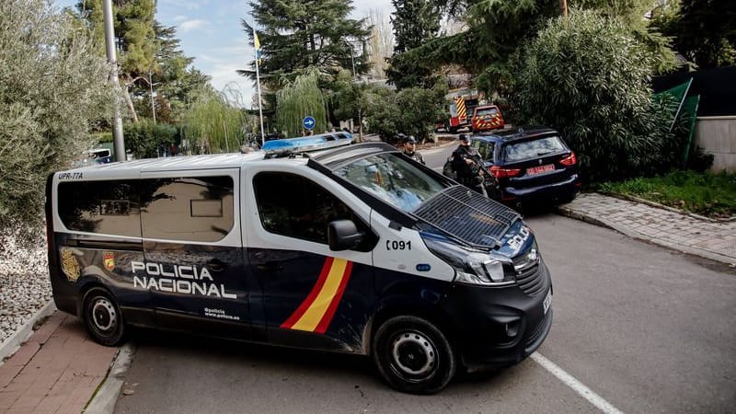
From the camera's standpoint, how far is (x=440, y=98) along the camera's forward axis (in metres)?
31.2

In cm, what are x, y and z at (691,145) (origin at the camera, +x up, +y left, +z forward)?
(129, -681, 1145)

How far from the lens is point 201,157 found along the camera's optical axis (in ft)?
18.4

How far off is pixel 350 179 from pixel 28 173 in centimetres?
482

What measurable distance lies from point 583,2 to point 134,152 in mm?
30261

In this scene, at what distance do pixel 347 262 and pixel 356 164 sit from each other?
0.98 metres

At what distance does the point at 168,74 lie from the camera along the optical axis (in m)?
57.5

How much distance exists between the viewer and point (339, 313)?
423 centimetres

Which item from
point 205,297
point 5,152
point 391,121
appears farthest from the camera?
point 391,121

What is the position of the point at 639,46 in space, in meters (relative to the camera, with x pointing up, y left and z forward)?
(3.55, -6.01, 12.00)

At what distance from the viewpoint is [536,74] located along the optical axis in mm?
12180

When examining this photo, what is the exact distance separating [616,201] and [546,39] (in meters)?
4.18

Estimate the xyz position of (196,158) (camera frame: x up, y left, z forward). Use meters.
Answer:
(0.49, 1.74, 5.52)

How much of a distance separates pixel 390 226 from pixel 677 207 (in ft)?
25.1

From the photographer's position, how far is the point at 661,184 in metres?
10.8

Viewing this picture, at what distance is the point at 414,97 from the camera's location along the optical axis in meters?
30.0

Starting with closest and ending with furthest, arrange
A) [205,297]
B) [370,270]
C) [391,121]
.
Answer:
[370,270] → [205,297] → [391,121]

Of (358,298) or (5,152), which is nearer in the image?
(358,298)

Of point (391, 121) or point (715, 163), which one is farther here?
point (391, 121)

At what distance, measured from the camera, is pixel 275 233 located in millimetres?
4422

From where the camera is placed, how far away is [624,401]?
374cm

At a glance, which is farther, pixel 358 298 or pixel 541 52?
pixel 541 52

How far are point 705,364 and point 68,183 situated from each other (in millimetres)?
6080
